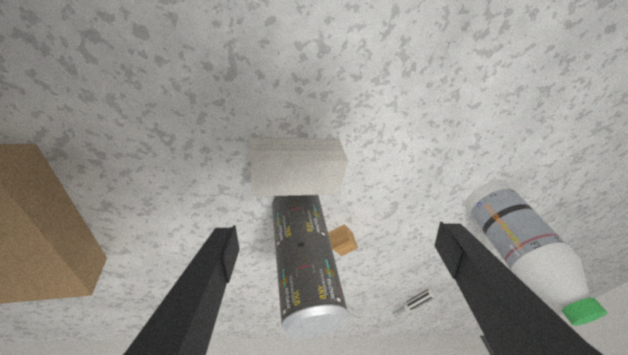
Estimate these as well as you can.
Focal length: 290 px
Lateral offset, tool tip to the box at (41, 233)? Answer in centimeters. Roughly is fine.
22 left

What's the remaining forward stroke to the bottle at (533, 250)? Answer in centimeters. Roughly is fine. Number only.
13

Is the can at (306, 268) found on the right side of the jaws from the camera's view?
No.

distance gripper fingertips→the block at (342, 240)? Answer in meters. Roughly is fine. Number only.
0.24

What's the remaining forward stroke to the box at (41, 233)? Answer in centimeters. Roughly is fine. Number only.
9

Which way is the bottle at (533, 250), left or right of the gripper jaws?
right

